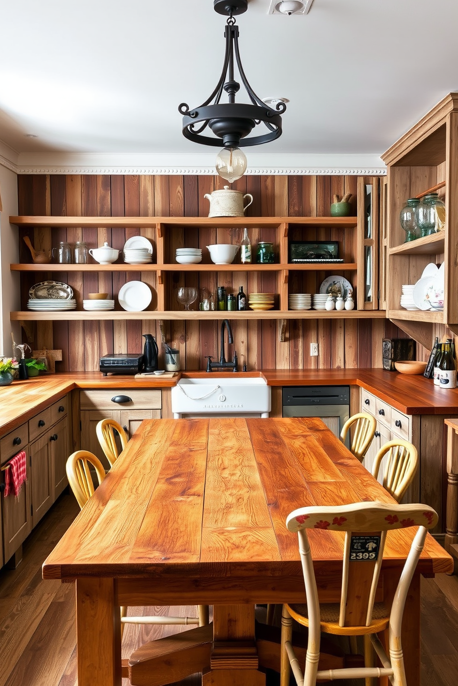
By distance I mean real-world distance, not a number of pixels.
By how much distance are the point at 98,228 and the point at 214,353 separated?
1.38 m

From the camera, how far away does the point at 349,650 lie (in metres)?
2.21

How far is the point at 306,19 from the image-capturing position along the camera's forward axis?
2.34 metres

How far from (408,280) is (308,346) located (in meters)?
0.97

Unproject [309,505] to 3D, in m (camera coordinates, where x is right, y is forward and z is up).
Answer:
(0.25, 1.77, -0.51)

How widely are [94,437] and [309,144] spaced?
2692mm

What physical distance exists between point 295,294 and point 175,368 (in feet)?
3.66

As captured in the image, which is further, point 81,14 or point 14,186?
point 14,186

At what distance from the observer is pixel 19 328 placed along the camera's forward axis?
4.51m

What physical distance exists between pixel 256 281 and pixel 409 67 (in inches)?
83.8

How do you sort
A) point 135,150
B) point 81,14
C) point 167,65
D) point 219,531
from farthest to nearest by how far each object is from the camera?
point 135,150 > point 167,65 > point 81,14 > point 219,531

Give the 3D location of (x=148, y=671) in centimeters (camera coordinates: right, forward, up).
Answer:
(-27, 190, -111)

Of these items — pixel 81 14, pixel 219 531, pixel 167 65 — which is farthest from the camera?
pixel 167 65

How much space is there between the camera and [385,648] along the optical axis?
1658mm

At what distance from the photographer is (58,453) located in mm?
3786

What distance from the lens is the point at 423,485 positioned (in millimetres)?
3086

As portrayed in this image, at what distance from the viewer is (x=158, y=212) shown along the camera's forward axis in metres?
4.58

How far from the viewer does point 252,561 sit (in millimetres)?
1411

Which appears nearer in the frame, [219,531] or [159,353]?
[219,531]

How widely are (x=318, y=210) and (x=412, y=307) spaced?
1.21 m

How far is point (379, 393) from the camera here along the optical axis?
139 inches

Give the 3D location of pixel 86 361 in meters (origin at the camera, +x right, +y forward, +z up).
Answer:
(-1.17, 4.64, -0.15)

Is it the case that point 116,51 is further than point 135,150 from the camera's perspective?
No
